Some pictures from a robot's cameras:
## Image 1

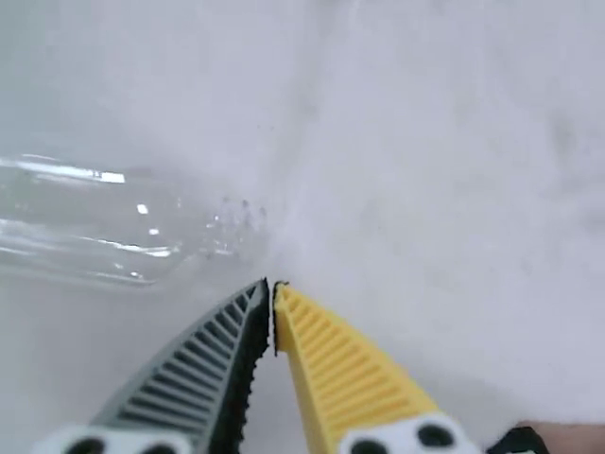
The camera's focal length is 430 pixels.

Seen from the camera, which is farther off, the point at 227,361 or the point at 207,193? The point at 207,193
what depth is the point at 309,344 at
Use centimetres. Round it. About 11 centimetres
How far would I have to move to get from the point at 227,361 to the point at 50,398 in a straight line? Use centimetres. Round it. About 15 centimetres
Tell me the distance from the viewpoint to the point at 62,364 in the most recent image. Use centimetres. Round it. About 19 centimetres
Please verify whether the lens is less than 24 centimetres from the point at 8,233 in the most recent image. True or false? True
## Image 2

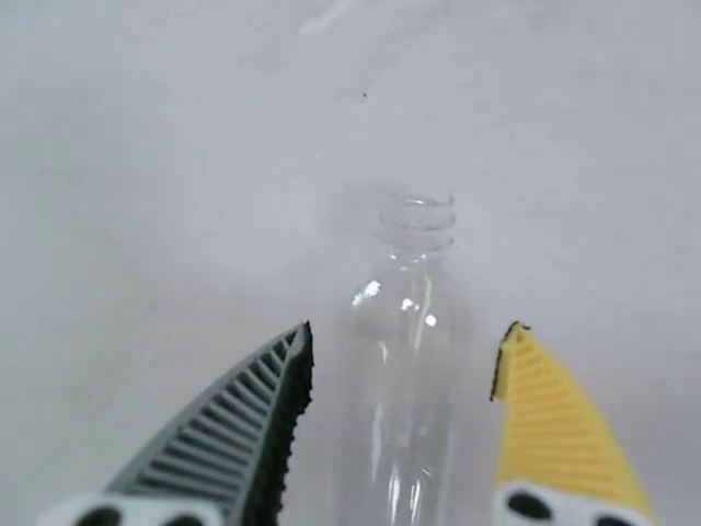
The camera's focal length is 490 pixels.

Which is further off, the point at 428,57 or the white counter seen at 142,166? The white counter seen at 142,166
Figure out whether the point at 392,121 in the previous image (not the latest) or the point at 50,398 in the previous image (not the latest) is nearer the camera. The point at 392,121 in the previous image (not the latest)
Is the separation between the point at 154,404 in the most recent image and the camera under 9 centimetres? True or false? False
